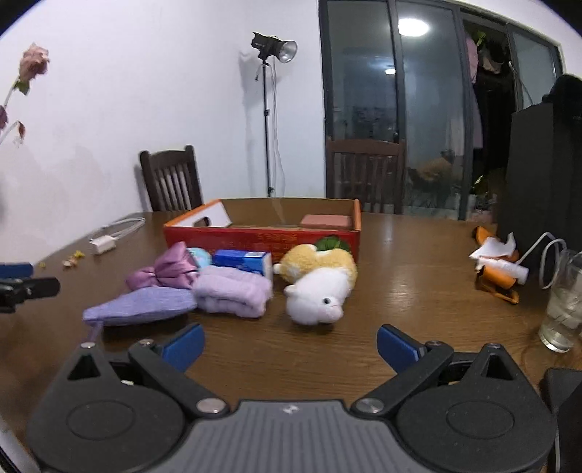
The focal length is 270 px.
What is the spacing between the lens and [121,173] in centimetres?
83.5

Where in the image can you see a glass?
[562,309]

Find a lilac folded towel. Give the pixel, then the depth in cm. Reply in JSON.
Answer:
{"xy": [233, 293], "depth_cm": 30.8}

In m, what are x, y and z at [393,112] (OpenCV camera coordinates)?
(0.790, -1.175, 1.774)

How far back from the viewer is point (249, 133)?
1.93 meters

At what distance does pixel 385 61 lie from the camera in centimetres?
159.4

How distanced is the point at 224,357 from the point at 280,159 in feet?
6.38

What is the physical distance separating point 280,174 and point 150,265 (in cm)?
171.0

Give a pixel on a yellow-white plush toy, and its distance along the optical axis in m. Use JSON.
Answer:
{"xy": [320, 282], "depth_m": 0.297}

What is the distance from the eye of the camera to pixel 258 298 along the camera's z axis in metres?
0.31

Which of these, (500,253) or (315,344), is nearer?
(315,344)

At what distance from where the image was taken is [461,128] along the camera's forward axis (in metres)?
1.66

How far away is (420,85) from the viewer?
5.275ft

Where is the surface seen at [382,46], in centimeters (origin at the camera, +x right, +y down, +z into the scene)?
(71.5, -171.0, 153.6)

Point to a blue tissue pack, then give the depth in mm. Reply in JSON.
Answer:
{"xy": [244, 261], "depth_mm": 346}

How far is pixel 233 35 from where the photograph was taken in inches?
56.55

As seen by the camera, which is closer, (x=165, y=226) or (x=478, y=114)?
(x=165, y=226)

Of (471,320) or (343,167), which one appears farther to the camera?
(343,167)

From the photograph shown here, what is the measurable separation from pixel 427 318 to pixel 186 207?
1.18m

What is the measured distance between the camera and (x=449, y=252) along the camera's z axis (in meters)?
0.47

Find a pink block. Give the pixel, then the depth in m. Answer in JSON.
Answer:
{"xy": [326, 220], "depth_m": 0.557}

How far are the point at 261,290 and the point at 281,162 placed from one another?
1856 mm

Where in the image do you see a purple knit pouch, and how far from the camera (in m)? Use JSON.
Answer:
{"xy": [142, 304], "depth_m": 0.271}
